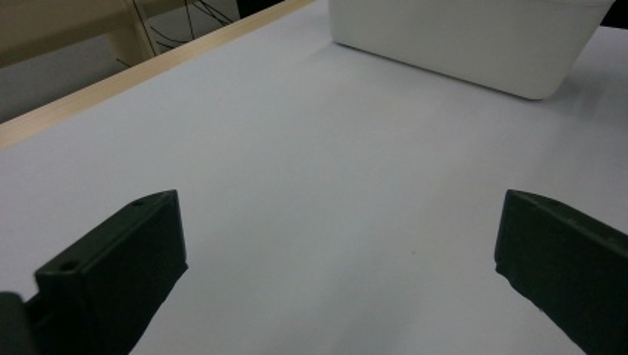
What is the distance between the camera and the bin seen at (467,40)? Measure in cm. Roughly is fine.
Depth: 31 centimeters.

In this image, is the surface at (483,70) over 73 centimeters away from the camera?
Nope

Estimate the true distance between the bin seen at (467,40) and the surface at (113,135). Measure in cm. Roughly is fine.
35 centimeters or so.

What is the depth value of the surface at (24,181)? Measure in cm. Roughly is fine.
26 centimeters from the camera.

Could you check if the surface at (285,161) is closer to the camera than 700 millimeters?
Yep

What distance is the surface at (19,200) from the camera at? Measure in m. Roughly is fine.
Roughly 0.25 meters.

